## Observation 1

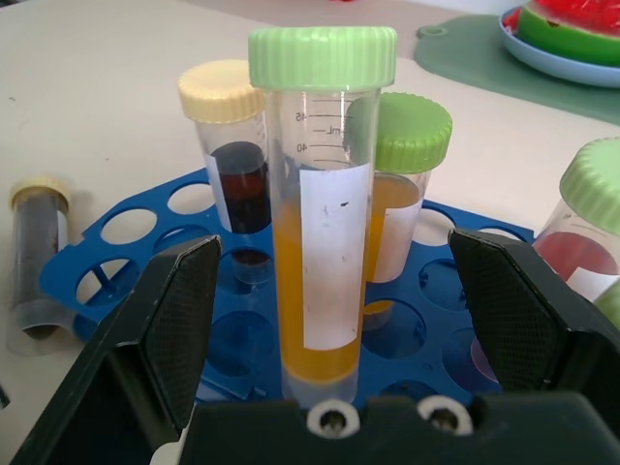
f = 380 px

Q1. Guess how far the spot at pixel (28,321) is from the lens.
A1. 17.3 cm.

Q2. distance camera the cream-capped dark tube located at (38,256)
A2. 20.0 cm.

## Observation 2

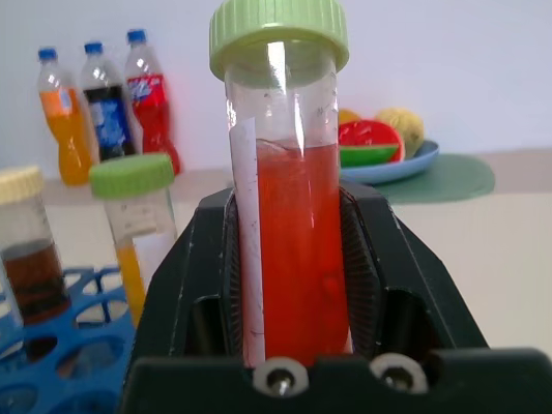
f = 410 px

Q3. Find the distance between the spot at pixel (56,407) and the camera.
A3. 15.1 cm.

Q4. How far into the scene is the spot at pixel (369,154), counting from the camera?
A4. 47.5 cm.

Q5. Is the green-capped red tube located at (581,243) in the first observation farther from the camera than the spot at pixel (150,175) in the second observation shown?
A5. No.

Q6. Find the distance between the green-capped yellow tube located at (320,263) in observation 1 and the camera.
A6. 9.8 cm.

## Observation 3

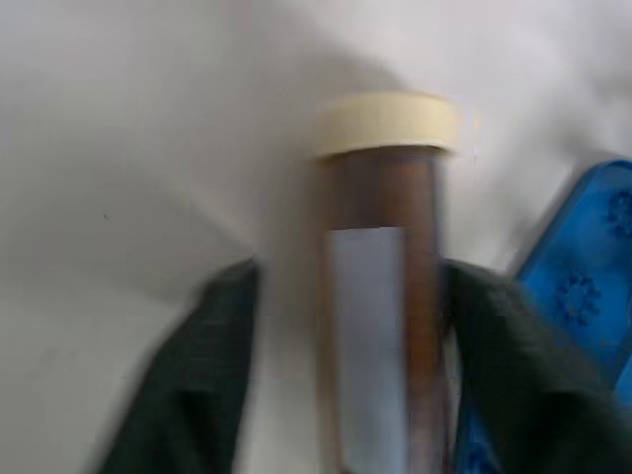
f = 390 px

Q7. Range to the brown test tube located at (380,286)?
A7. 8.8 cm.

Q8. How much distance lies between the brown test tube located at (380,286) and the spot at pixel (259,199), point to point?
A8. 3.9 cm.

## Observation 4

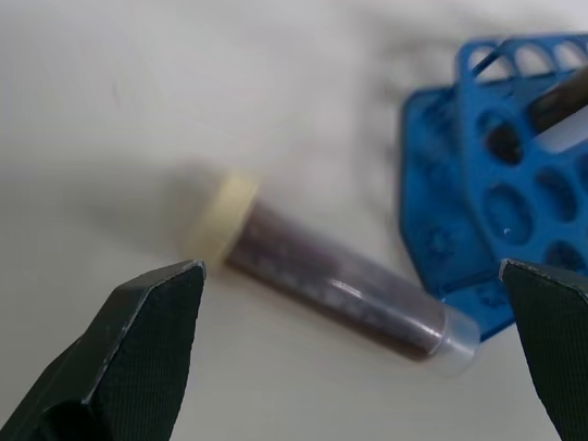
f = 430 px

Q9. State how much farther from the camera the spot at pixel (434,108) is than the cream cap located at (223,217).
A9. 7.2 cm.

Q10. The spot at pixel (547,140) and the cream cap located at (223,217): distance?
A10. 15.9 cm.

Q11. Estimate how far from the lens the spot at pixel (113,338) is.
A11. 6.4 cm.

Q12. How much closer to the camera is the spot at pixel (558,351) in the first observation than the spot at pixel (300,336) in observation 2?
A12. 2.7 cm.

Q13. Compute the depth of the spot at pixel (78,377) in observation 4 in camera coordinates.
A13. 5.9 cm.

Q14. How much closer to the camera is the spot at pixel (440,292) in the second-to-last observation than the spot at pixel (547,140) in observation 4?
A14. 10.4 cm.

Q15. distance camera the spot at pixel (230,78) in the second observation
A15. 9.1 cm.

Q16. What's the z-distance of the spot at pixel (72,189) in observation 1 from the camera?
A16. 26.8 cm.

